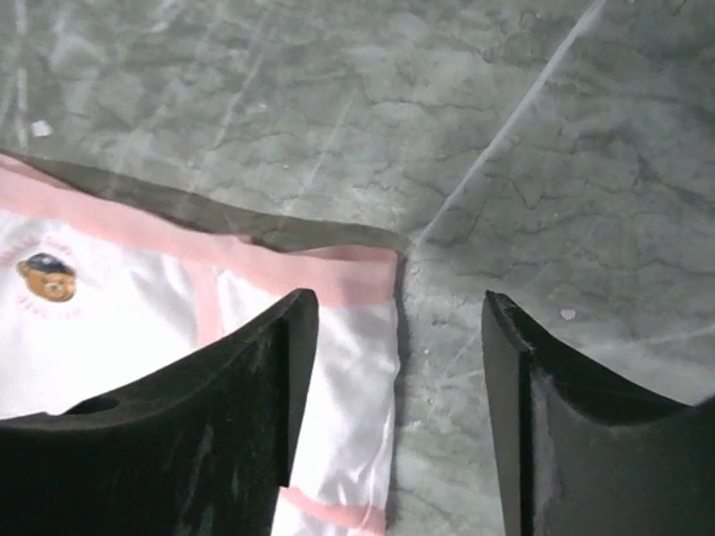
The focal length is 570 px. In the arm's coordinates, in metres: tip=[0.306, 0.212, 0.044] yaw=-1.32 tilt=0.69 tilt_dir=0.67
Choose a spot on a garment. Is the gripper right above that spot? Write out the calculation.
Garment: pixel (39, 292)
Going straight down, the gripper lands at: (437, 269)
Error right in the picture ~ -0.170 m
Error up in the picture ~ -0.024 m
Picture right, in the arm's axes = (cos(yaw), sin(yaw)) = (cos(-1.32), sin(-1.32)) = (0.248, -0.969)
Picture up, in the arm's axes = (-sin(yaw), cos(yaw)) = (0.969, 0.248)
Move = error right * picture right + error up * picture up = -0.170 * (0.248, -0.969) + (-0.024) * (0.969, 0.248) = (-0.065, 0.159) m
New position = tip + move = (0.306, 0.212) + (-0.065, 0.159) = (0.241, 0.371) m
Length of the move = sqrt((-0.065)**2 + 0.159**2) = 0.172 m
Lined up (within 0.02 m)? 0.172 >= 0.02, so no
